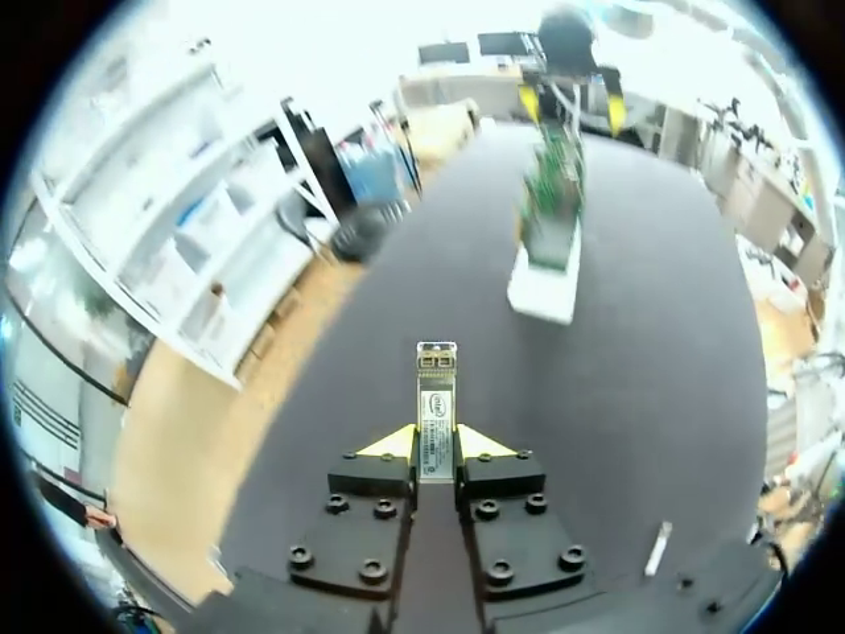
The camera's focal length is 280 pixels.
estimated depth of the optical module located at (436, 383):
11 centimeters
